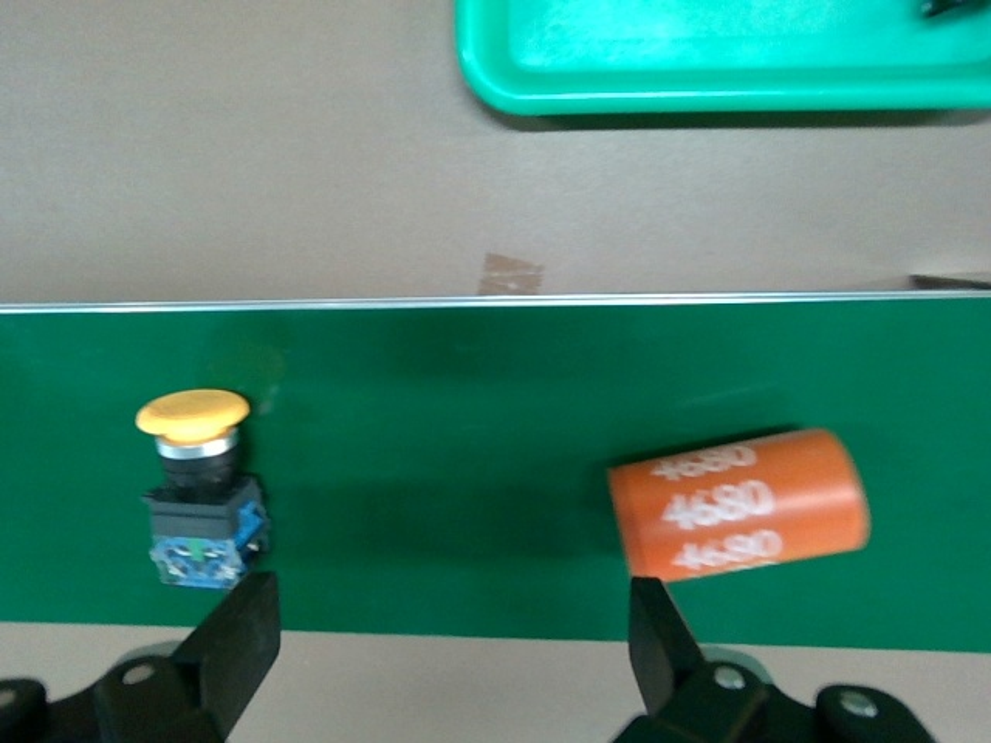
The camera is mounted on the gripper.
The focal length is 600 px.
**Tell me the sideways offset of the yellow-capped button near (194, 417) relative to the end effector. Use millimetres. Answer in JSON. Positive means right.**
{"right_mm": -106}

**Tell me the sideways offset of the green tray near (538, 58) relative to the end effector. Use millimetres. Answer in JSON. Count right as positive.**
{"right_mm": 29}

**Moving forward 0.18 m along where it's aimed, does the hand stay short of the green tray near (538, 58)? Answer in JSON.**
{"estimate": false}

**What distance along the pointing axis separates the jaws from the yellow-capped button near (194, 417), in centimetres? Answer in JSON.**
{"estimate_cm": 7.1}

